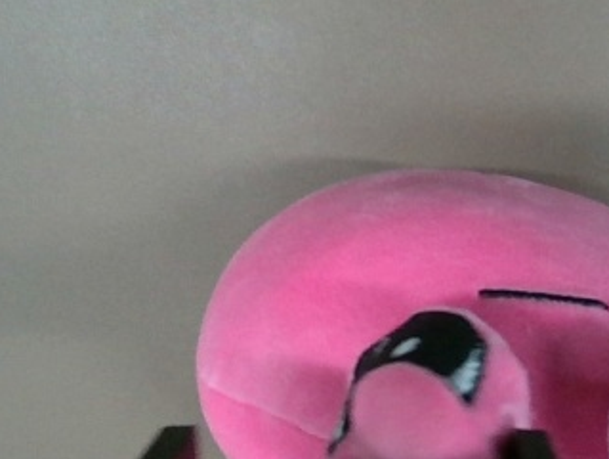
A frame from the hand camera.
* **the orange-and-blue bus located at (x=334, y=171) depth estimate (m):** not visible
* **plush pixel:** (x=413, y=297)
